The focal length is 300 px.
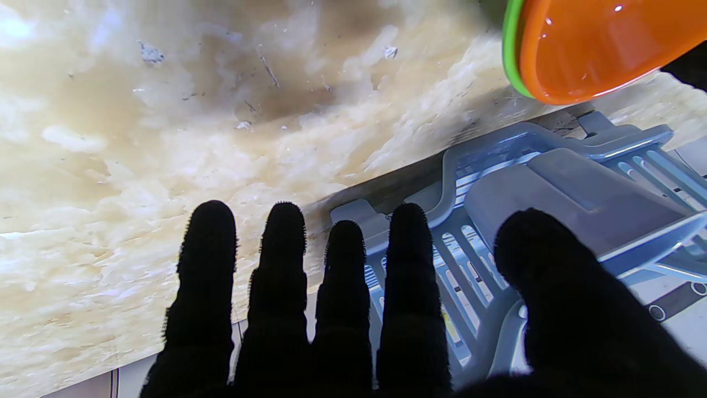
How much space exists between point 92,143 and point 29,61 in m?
0.050

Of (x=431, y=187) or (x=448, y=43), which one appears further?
(x=431, y=187)

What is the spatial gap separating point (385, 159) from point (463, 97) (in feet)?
0.270

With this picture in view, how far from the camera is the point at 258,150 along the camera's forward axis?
21.1 cm

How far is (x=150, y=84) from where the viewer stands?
0.481ft

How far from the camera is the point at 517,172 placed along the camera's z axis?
0.249m

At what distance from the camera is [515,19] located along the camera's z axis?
0.392ft

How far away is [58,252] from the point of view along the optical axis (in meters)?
0.226

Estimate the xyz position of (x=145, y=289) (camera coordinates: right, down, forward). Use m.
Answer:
(-0.214, 0.099, 0.327)

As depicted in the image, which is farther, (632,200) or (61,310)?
(61,310)

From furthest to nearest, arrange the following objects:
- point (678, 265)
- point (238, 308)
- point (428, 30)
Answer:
point (238, 308) → point (678, 265) → point (428, 30)

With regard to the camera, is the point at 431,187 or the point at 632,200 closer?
the point at 632,200

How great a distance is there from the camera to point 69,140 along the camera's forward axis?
15.6 cm

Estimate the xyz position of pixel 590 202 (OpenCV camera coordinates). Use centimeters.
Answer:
(17.3, 0.3, 20.9)

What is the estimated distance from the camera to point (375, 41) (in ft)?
0.560

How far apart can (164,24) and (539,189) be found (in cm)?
25.8

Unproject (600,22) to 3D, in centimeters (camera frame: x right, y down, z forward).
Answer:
(15.9, -10.8, 18.3)

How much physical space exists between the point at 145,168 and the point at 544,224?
0.689ft

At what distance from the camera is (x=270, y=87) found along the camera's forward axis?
172 millimetres

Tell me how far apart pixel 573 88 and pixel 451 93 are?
0.260 feet

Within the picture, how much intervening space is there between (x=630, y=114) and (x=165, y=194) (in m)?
0.561

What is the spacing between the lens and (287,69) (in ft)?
0.546

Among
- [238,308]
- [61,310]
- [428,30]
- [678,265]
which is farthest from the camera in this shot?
[238,308]
